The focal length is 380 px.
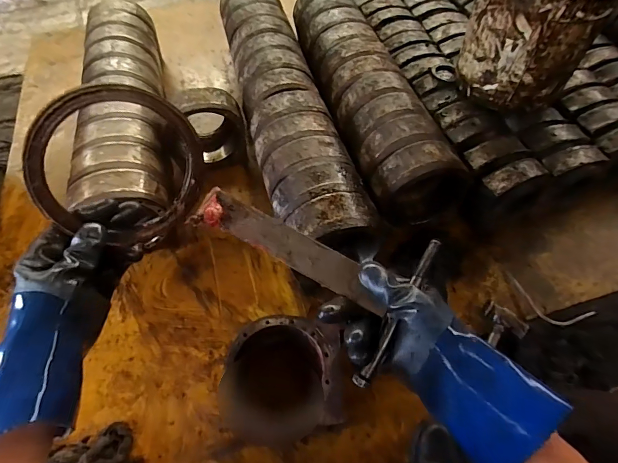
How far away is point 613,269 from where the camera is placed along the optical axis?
0.94m

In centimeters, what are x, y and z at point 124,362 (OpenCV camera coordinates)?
(-41.6, 29.5, 85.8)

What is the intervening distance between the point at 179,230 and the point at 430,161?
68.7 cm

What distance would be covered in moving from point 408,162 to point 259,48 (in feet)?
1.96

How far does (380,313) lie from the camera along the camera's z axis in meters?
0.36

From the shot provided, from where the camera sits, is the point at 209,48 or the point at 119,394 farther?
the point at 209,48

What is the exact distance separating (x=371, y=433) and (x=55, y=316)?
2.110 ft

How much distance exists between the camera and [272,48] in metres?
1.11

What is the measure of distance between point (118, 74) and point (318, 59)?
58.1 centimetres

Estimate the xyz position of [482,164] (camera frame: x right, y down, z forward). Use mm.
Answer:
(418, -162, 912)

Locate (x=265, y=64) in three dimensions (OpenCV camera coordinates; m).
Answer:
(-0.122, -0.464, 1.058)

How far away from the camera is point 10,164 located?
1.21 metres

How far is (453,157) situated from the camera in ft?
2.79

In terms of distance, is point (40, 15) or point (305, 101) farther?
point (40, 15)

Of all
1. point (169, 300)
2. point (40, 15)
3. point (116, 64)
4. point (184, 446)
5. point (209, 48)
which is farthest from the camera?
point (40, 15)

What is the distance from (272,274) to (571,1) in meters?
0.85

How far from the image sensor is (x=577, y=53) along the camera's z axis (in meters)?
0.82

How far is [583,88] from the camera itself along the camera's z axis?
1.01 metres

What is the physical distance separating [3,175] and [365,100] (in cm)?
114.2

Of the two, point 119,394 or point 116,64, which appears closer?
point 119,394

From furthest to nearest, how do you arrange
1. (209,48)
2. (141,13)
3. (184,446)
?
1. (209,48)
2. (141,13)
3. (184,446)

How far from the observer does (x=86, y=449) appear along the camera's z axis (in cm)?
73.0

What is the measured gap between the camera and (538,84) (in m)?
0.89
